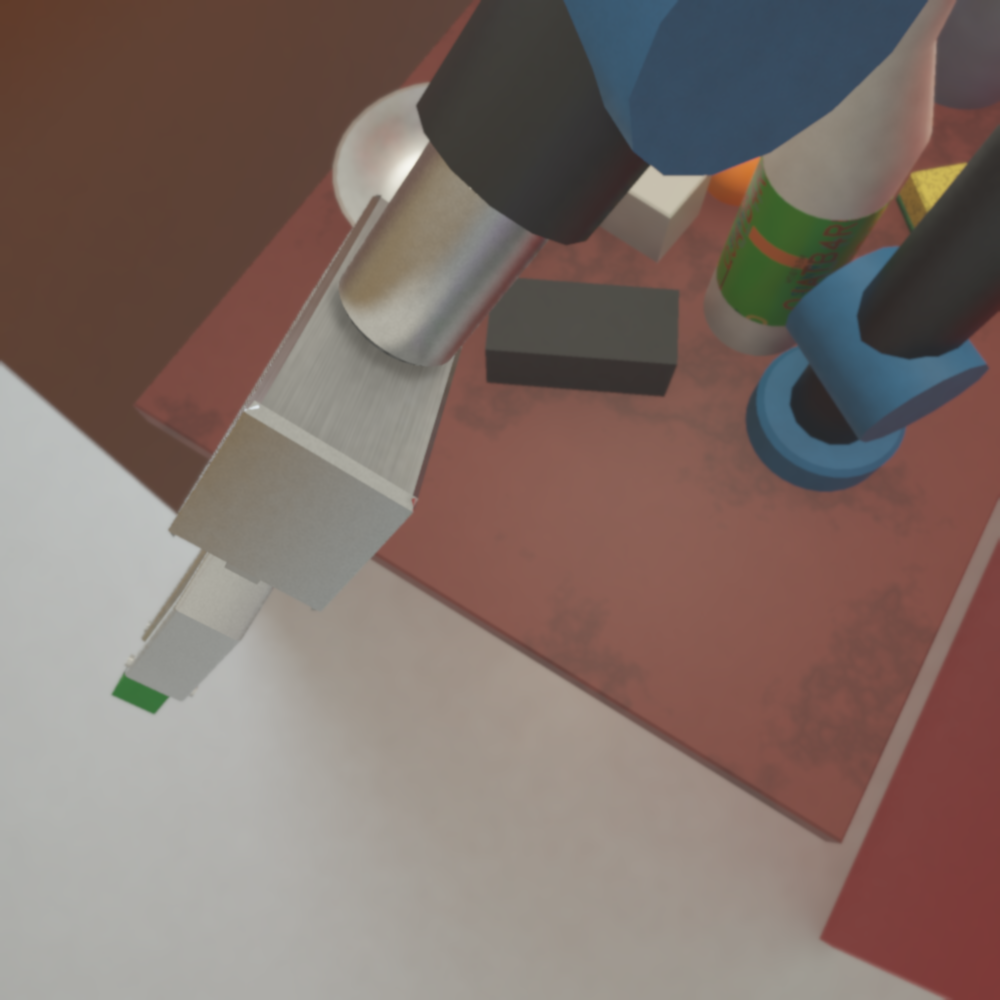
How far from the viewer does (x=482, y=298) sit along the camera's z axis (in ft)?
0.78

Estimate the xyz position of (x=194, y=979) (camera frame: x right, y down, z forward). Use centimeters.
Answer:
(-41.5, 65.2, 115.7)

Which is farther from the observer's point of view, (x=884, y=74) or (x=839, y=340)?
(x=839, y=340)

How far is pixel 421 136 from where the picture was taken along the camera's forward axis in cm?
64.5

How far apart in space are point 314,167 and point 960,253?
0.80m

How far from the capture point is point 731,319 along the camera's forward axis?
1.894 ft

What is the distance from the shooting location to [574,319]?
0.56 metres

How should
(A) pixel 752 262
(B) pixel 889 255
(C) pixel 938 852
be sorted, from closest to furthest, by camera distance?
(B) pixel 889 255, (A) pixel 752 262, (C) pixel 938 852

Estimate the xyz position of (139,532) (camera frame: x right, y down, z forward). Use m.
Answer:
(-0.579, 0.052, 1.367)

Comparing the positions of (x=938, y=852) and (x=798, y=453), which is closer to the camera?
(x=798, y=453)

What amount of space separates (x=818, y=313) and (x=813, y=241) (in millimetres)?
45

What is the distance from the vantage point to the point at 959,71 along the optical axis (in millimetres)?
637

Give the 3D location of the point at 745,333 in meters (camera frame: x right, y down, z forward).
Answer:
(0.167, -0.113, 0.580)

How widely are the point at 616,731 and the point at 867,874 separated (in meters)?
0.38

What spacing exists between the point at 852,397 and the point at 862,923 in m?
0.89

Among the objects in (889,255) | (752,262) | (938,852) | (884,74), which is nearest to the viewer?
(884,74)

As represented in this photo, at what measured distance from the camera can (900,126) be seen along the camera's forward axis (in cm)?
40.9

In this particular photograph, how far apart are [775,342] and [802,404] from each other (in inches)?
2.82

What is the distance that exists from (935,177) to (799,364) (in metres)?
0.19

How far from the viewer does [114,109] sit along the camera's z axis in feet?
2.30

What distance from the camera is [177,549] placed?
4.454 ft

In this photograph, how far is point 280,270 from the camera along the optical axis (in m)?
0.63

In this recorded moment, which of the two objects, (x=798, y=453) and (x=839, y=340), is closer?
(x=839, y=340)
